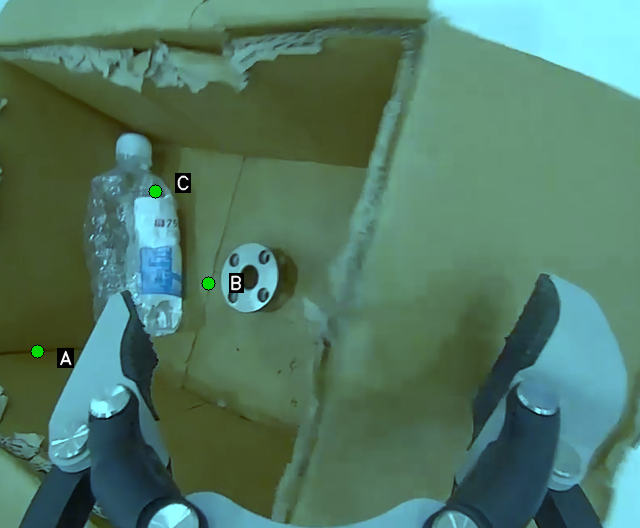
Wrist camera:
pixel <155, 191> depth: 35.8 cm.
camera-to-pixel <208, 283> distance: 35.6 cm.
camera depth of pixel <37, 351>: 35.4 cm.
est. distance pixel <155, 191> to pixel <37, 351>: 18.2 cm.
